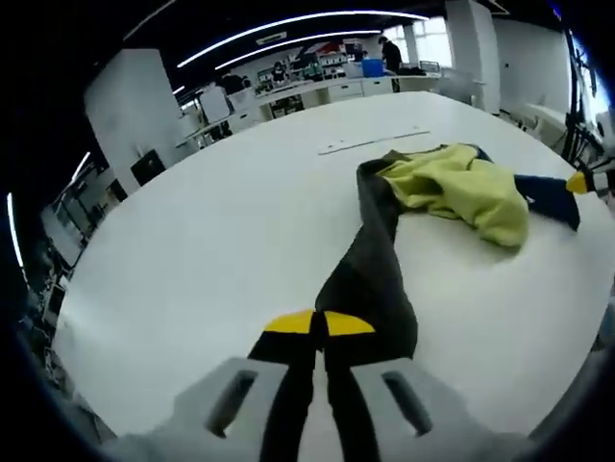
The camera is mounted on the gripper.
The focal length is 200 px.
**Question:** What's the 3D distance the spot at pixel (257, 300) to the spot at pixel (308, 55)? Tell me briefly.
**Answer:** About 6289 millimetres.

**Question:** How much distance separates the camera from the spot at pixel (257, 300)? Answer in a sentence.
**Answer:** That's 209 millimetres.

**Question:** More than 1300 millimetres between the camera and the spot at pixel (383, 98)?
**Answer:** no

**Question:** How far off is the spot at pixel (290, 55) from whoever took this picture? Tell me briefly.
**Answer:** 4413 millimetres from the camera.

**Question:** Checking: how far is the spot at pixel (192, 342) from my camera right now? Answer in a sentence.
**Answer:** It's 181 millimetres away.

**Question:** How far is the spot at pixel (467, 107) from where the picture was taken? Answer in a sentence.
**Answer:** The depth is 570 millimetres.

